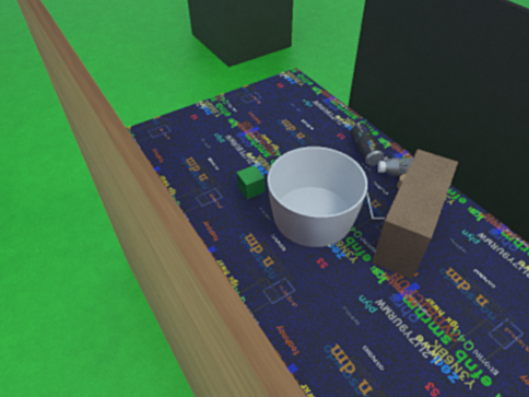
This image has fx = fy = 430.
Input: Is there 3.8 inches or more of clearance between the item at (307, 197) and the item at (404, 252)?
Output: nope
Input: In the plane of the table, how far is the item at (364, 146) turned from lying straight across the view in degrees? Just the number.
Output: 79
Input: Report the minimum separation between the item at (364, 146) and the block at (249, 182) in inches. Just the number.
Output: 11.2
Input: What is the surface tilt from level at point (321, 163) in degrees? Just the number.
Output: 84
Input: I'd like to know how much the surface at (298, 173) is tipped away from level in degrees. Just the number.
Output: 82
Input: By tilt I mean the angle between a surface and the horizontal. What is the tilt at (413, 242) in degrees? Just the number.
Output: 90
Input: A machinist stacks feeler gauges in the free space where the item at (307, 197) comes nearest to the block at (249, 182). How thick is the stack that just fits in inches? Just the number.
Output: 1.5
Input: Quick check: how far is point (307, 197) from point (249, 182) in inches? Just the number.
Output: 6.1
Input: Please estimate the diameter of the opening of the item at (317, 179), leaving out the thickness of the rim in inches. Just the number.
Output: 8.4
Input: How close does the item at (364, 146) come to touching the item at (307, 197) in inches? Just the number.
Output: 5.0
